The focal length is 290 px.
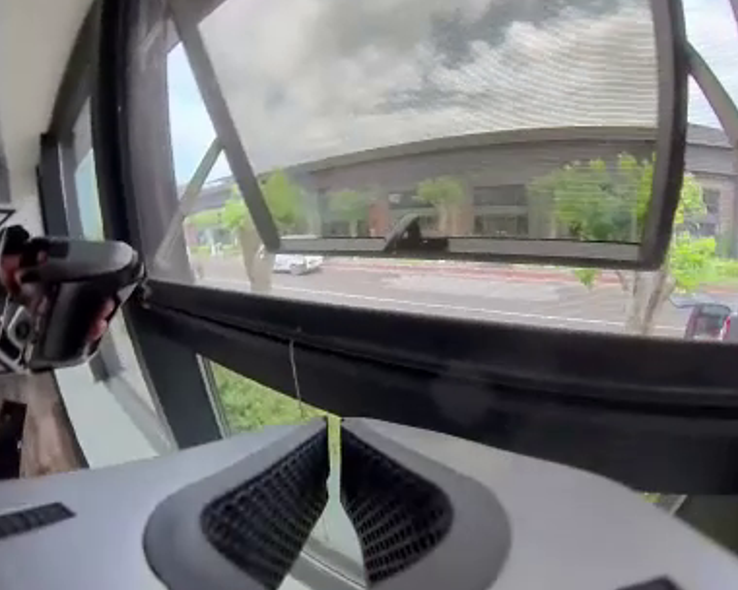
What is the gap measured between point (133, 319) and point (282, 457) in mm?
615

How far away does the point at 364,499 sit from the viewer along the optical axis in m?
0.090

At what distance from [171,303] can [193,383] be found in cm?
27.8

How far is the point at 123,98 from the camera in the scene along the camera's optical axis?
35.1 cm

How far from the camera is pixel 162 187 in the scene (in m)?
0.451

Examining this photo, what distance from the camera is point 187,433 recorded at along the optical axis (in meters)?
0.644

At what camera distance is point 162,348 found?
0.543 metres

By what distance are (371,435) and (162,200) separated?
58.2cm

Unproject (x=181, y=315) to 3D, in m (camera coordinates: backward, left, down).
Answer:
(-0.421, 0.306, 0.038)

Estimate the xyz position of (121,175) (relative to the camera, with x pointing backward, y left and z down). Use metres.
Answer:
(-0.400, 0.454, -0.218)

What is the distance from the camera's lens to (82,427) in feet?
3.884

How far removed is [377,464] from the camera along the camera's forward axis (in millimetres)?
83

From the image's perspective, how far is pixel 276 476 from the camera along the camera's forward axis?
0.074 metres

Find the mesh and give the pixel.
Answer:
(482, 8)

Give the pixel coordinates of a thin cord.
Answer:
(292, 363)
